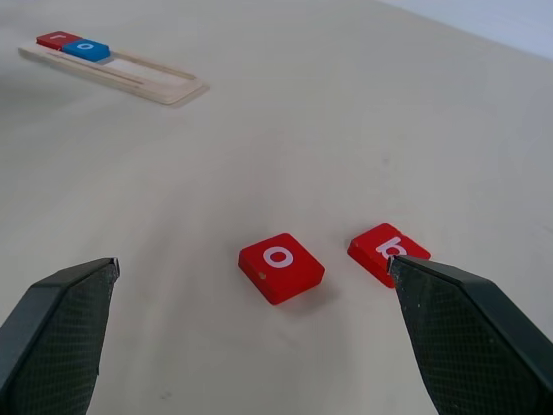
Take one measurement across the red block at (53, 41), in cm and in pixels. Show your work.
True size ≈ 3.4 cm
Endpoints: (36, 41), (74, 41)
Size in pixels = 74 − 36 = 38 px
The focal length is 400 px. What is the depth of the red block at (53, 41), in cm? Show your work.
Distance = focal length × true size / size in pixels = 400 × 3.4 / 38 = 35.8 cm
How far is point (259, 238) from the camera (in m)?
0.214
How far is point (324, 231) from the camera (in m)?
0.222
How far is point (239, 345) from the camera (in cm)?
16.6
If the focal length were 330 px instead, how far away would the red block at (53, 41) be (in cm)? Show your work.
Distance = focal length × true size / size in pixels = 330 × 3.4 / 38 = 29.5 cm
